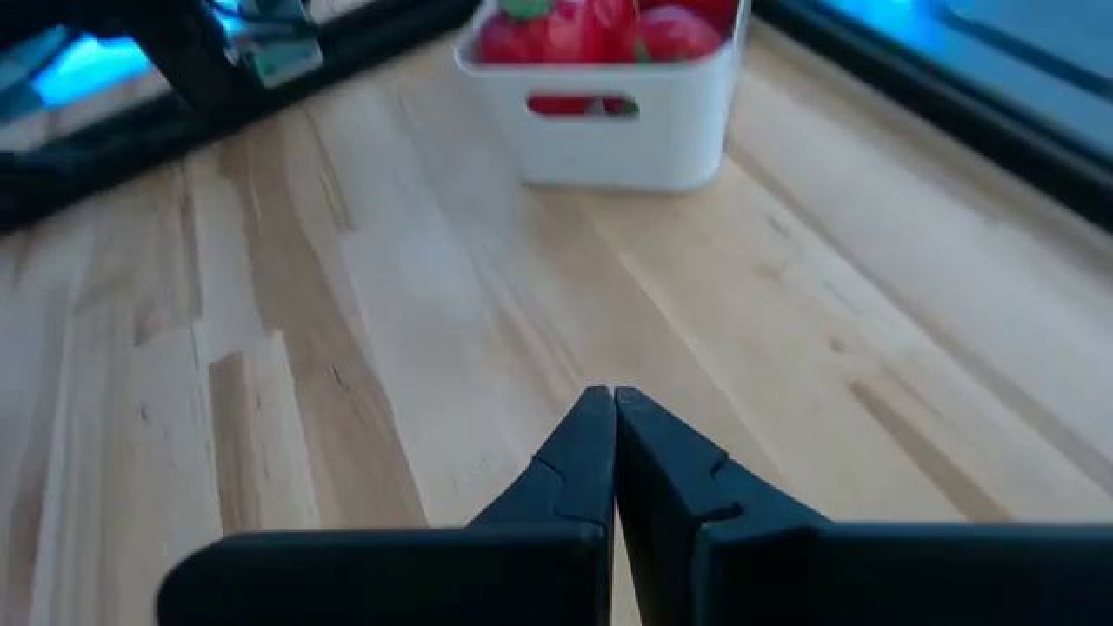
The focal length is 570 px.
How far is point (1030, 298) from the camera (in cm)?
23.6
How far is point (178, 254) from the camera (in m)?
0.367
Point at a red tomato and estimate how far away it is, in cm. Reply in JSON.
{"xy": [670, 37], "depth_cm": 27.5}
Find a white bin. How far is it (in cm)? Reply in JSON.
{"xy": [651, 150], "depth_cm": 29.6}
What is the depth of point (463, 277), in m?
0.306
